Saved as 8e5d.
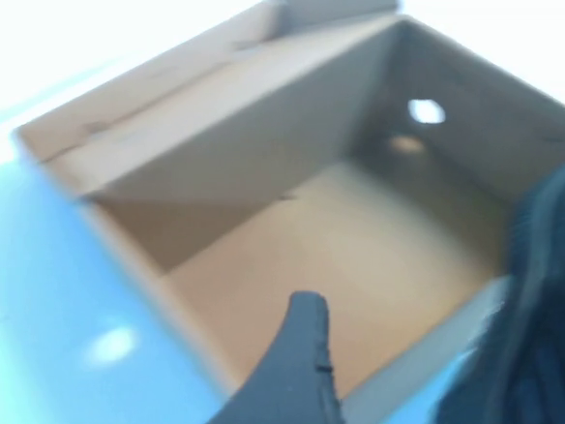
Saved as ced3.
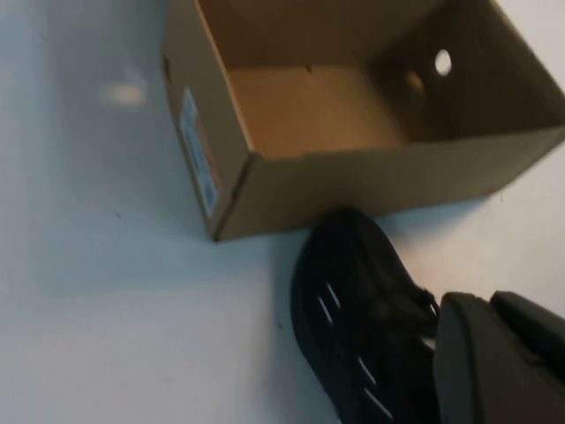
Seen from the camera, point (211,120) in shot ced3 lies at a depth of 40.4 centimetres.
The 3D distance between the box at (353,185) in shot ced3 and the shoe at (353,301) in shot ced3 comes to 9.5 centimetres.
